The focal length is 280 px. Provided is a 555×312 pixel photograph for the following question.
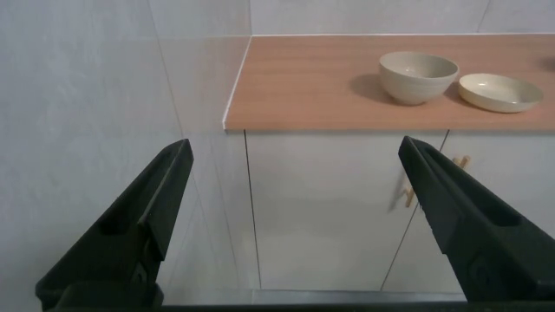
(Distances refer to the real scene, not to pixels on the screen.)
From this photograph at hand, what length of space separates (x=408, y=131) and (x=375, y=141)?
2.26 inches

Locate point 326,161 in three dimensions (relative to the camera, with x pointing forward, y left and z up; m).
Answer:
(0.541, -0.095, -0.006)

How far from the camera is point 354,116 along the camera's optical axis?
0.515m

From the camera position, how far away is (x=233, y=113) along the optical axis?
1.675 ft

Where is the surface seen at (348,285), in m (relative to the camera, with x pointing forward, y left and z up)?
(0.856, -0.217, -0.389)

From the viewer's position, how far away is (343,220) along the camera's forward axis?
652 millimetres

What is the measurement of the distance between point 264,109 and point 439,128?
311mm

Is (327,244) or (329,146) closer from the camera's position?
(329,146)

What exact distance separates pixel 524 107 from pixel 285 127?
452mm

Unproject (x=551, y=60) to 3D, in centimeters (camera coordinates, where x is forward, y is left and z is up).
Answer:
(77.7, -76.5, 27.3)

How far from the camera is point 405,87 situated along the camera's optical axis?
53.5cm

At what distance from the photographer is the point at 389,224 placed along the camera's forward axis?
0.660 meters

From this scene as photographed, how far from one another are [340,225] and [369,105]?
287 mm

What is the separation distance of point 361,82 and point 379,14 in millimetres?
389

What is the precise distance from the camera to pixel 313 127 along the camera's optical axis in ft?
1.588

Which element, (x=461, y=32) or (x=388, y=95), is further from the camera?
(x=461, y=32)

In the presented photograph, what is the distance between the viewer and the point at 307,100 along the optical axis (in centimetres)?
57.1

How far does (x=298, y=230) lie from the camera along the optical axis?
2.222ft

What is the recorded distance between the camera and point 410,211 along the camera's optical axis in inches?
24.84

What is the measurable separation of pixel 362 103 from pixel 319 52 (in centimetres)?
32.9
